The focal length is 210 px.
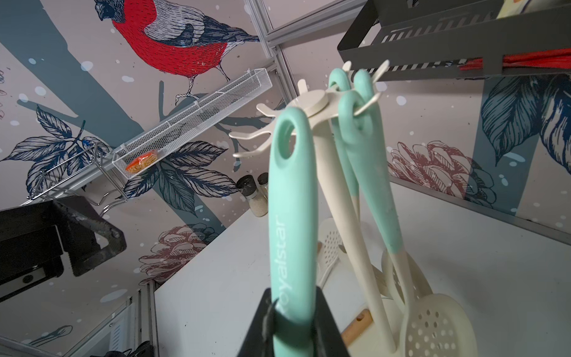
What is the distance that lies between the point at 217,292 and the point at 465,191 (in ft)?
2.173

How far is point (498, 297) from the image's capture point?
0.329 meters

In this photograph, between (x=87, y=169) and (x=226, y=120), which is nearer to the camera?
(x=87, y=169)

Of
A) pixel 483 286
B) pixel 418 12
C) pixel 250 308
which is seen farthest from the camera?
pixel 250 308

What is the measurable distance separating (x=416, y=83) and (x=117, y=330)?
38.86 inches

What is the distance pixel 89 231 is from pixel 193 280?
1.671 ft

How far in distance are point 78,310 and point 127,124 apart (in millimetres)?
525

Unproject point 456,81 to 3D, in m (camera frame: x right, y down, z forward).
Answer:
(0.325, -0.172, 0.388)

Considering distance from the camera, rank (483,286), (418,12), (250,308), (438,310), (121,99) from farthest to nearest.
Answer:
(121,99) > (250,308) > (483,286) > (418,12) > (438,310)

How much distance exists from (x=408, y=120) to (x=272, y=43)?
45.8cm

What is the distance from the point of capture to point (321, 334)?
6.3cm

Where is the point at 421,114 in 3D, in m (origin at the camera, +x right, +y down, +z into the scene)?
(0.315, -0.138, 0.476)

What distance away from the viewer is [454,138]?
44.6 centimetres

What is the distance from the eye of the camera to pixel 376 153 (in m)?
0.112

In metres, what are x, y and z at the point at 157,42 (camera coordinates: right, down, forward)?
(-0.334, -0.332, 0.552)

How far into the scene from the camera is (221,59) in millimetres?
639

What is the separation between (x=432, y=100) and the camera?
17.32 inches

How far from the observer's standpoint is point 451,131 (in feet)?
1.457

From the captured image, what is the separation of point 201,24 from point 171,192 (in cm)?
46.8

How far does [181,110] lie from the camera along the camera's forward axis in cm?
60.4

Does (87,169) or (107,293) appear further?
(107,293)

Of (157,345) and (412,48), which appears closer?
(412,48)

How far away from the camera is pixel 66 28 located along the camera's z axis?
0.466 m
